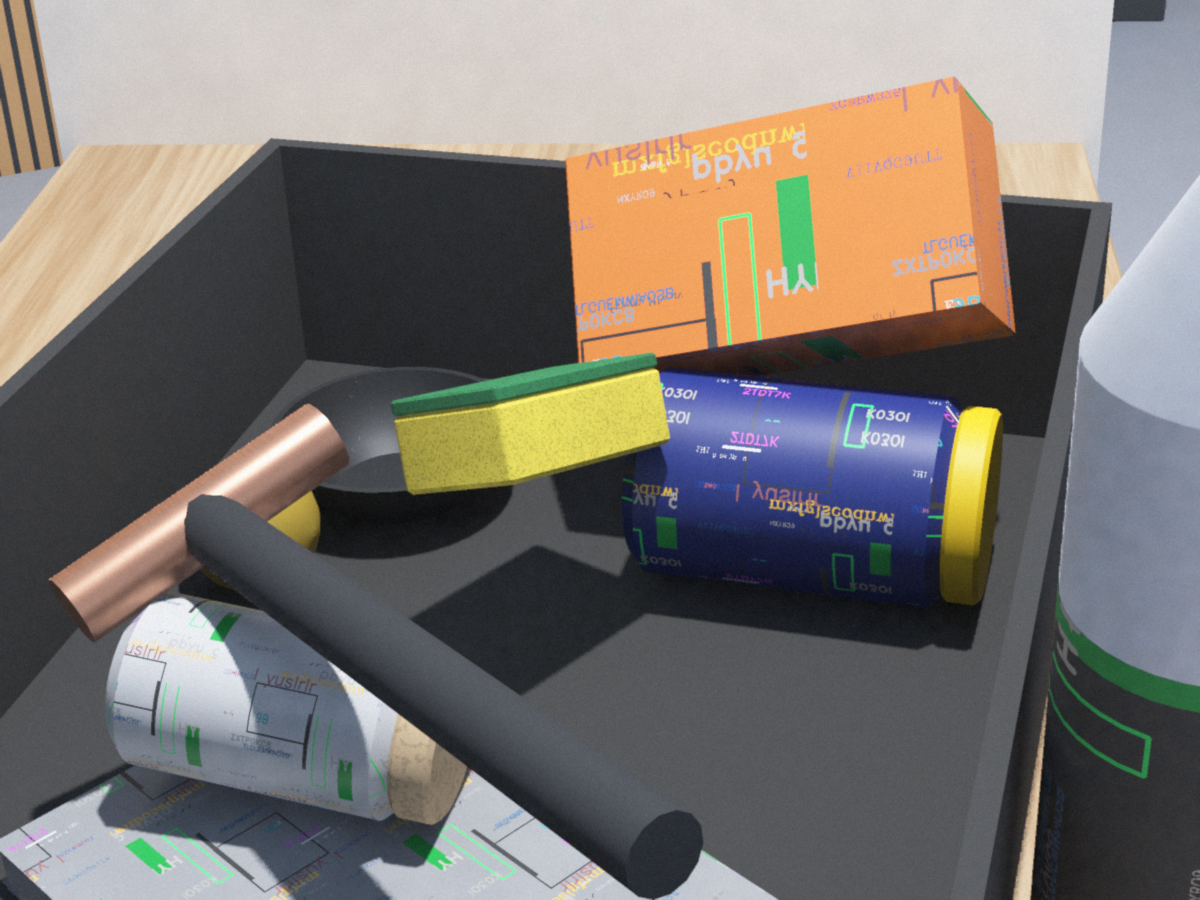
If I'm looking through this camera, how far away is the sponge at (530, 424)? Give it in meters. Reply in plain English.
The sponge at (530, 424) has a depth from the camera of 0.758 meters.
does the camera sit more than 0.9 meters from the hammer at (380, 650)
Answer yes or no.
No.
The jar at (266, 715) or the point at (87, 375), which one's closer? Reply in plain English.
Of the point at (87, 375) and the jar at (266, 715), the shallower in depth is the jar at (266, 715).
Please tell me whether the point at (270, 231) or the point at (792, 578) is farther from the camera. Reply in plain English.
Of the point at (270, 231) and the point at (792, 578), the camera is farther from the point at (270, 231).
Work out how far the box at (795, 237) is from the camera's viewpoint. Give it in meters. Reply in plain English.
The estimated depth of the box at (795, 237) from the camera is 0.834 meters.
